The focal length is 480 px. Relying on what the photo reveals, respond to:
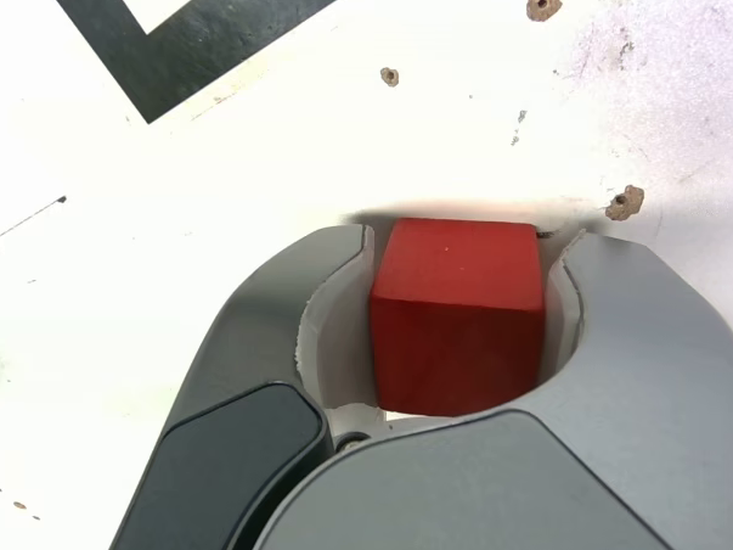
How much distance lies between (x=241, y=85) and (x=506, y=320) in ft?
0.306

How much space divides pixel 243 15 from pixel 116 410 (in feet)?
0.674

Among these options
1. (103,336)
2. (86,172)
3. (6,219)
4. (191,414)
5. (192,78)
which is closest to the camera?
(191,414)

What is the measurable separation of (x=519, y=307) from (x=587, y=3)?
6.8cm

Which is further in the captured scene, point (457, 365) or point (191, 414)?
point (457, 365)

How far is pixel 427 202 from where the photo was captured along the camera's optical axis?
13.7cm

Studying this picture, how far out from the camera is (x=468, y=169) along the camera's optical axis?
0.129m

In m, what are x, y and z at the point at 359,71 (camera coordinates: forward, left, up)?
(0.120, 0.002, 0.052)

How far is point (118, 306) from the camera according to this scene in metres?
0.193

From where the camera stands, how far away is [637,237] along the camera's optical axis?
128 millimetres

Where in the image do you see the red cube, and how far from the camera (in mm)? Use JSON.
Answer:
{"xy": [460, 312], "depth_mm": 108}

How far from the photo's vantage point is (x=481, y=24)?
4.27 inches

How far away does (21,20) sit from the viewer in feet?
0.435

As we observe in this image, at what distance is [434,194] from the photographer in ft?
0.442

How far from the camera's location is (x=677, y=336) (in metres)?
0.071

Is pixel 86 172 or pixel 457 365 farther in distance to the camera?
pixel 86 172

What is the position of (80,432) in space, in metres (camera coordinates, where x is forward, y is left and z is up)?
(0.262, 0.158, -0.087)

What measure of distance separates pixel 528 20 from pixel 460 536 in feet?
0.345
